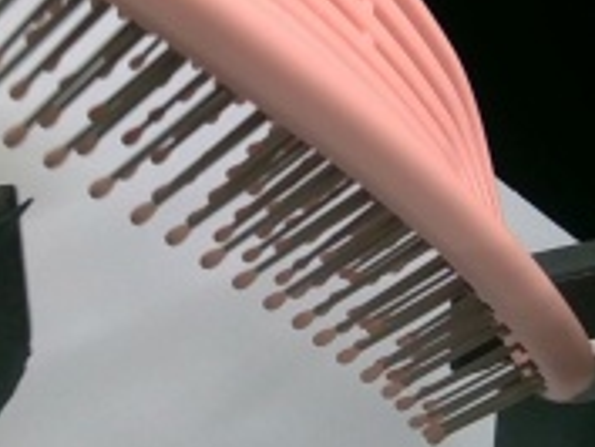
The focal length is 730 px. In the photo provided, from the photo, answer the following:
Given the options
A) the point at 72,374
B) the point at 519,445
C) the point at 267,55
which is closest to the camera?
the point at 267,55

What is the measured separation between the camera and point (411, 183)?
0.270 ft

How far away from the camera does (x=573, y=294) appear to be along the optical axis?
166mm

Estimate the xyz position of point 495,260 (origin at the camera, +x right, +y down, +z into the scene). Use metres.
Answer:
(0.024, 0.004, 0.090)

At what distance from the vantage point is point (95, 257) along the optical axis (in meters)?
0.28

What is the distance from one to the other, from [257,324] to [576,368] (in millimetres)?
195

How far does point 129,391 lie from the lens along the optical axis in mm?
240

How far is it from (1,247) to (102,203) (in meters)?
0.22

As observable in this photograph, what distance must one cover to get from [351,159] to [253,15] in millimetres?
19

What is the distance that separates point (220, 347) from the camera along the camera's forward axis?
0.27 m

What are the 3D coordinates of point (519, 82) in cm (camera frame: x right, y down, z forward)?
(31.3, -20.2, 104.6)

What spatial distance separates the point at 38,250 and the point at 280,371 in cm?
10.1

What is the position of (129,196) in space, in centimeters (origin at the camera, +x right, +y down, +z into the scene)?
(-7.3, -1.2, 31.2)

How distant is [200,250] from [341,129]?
23.5cm

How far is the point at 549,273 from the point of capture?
0.544ft

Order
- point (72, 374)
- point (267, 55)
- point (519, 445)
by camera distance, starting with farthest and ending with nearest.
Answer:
point (72, 374) → point (519, 445) → point (267, 55)

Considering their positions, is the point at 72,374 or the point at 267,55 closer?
the point at 267,55

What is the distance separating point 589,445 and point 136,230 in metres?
0.20

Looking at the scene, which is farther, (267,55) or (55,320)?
(55,320)

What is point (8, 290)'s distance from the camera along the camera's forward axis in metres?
0.09

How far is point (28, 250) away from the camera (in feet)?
0.86

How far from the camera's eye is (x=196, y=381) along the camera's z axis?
25.5cm
